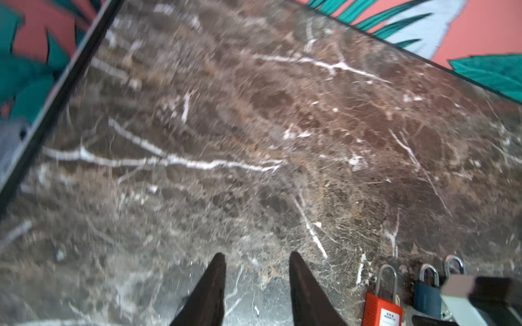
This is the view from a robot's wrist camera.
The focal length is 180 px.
Along where the gripper points, the separation between its tips and the padlock located at <383, 314> is 2.3 inches.
The padlock located at <383, 314> is positioned to the gripper's right.
In the gripper's frame, the padlock located at <383, 314> sits relative to its pointing line, up or down, at 7.0 inches down.
